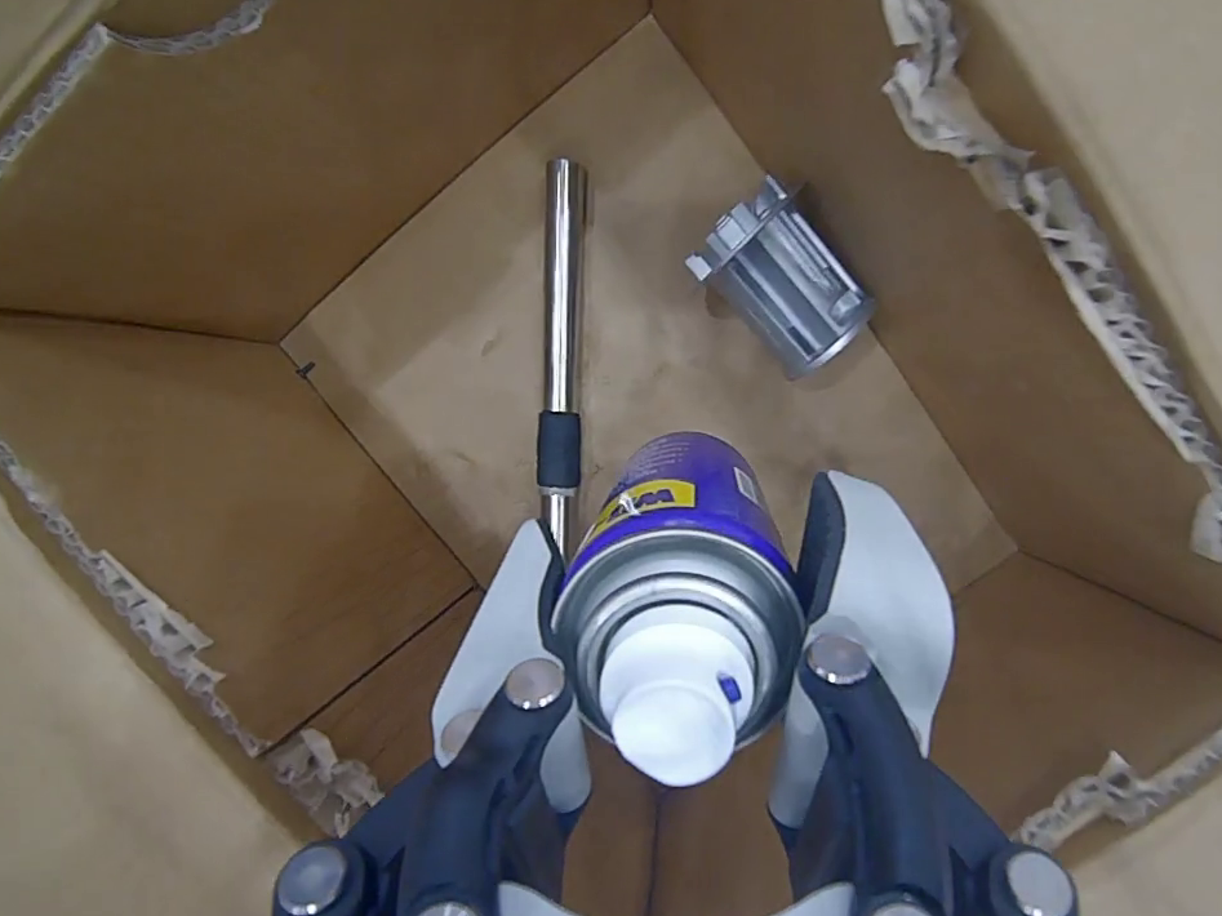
Need the grey ribbed cylinder's length. Answer: 2.7 in.
How wide do my fingers need to spread to hold the grey ribbed cylinder? Answer: 1.7 in.
What depth would a depth sensor at the camera report for the black grip? Answer: 10.7 in.
